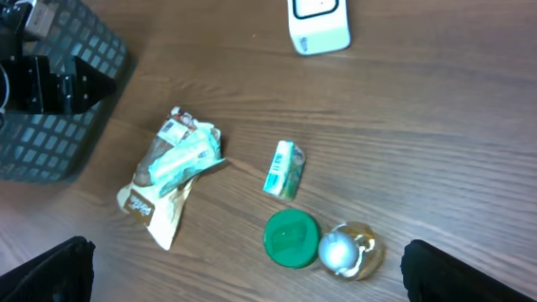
- Is the gripper's right side, from the camera's view, the side facing the small yellow bottle at (352,248)? Format: JSON
- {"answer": "yes"}
- Seen from the wrist camera, if the gripper carried a box over to the small yellow bottle at (352,248), which way would the gripper move, right or left? Format: JSON
- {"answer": "right"}
